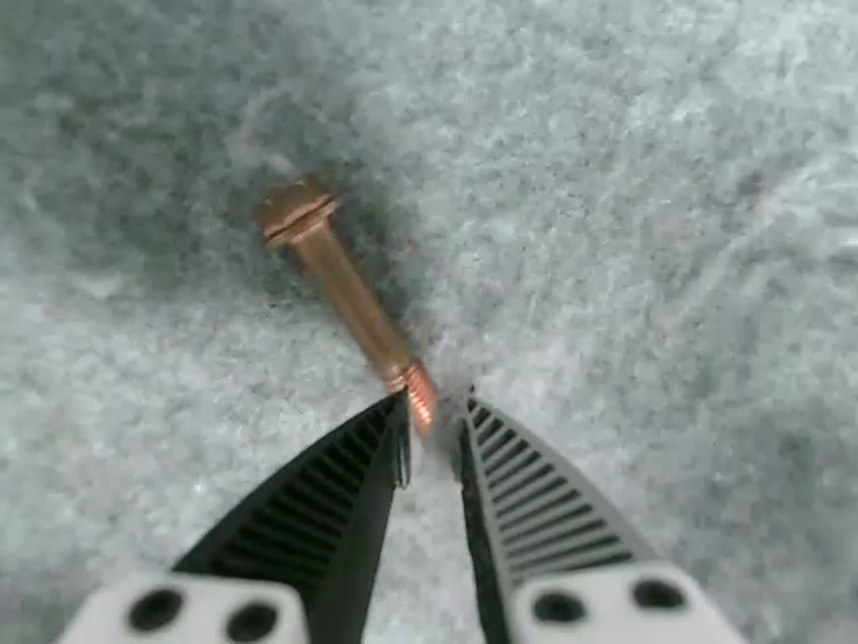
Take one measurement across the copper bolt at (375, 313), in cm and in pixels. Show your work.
Physical size ≈ 5.6 cm
Endpoints: (275, 189), (435, 387)
Apparent size = sqrt((435 - 275)^2 + (387 - 189)^2) = 255 px
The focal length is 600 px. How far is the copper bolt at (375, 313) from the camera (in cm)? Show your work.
Distance from the camera = focal length * physical size / apparent size = 600 * 5.6 / 255 = 13.2 cm
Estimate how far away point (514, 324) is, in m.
0.141
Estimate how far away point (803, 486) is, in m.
0.156
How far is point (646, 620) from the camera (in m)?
0.072
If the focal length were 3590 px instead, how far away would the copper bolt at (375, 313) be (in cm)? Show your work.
Distance from the camera = focal length * physical size / apparent size = 3590 * 5.6 / 255 = 78.8 cm
